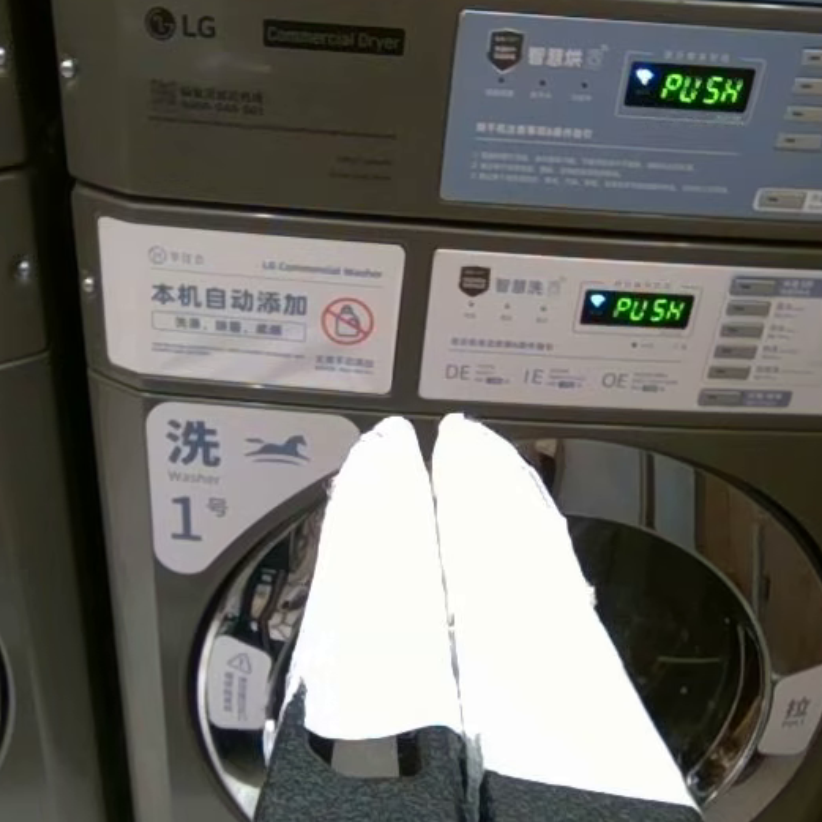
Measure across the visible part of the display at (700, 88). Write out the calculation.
Physical span ~ 6.8 cm
Edges: (626, 84), (750, 91)
Apparent span = sqrt((750 - 626)**2 + (91 - 84)**2) = 124 px
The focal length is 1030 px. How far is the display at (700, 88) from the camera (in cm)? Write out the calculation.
Depth = focal length * physical span / apparent span = 1030 * 6.8 / 124 = 56.5 cm
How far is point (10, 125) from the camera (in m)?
0.610
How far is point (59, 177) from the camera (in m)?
0.653
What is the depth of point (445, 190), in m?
0.579
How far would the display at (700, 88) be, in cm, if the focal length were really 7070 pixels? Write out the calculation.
Depth = focal length * physical span / apparent span = 7070 * 6.8 / 124 = 387.7 cm
